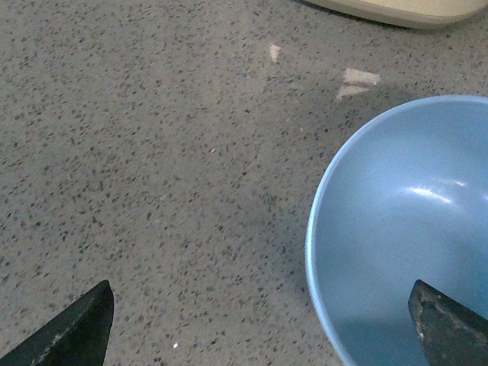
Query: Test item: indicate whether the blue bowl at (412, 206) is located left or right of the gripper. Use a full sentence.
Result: In the photo, the blue bowl at (412, 206) is found to the right of the gripper.
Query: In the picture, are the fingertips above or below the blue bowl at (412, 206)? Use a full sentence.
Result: In the picture, the fingertips are below the blue bowl at (412, 206).
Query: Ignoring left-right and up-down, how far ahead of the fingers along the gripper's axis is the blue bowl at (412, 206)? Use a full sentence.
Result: Ignoring sideways offset, the blue bowl at (412, 206) is ahead of the fingertips along the tool axis by 8.8 centimeters.
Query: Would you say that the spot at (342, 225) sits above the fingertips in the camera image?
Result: Yes.
